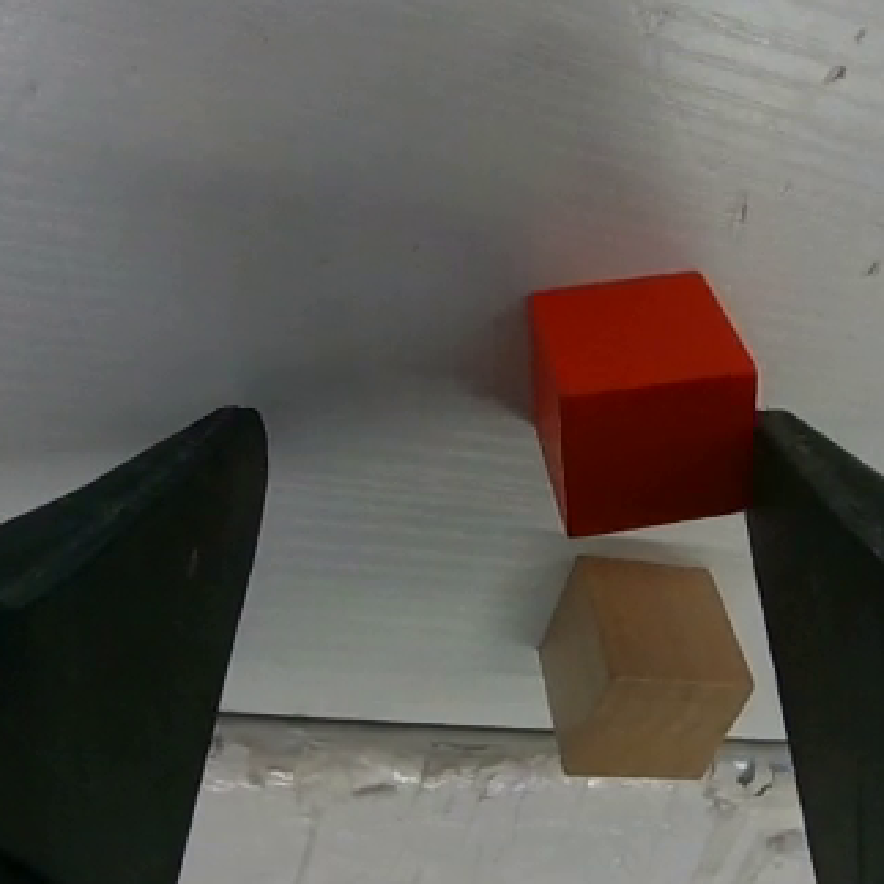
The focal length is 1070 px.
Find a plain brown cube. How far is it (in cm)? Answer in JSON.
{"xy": [650, 666], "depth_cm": 16.2}
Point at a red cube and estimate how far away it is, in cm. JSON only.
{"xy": [641, 398], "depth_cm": 13.2}
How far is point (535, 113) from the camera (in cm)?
13.4
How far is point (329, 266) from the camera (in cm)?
14.1
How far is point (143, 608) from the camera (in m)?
0.10
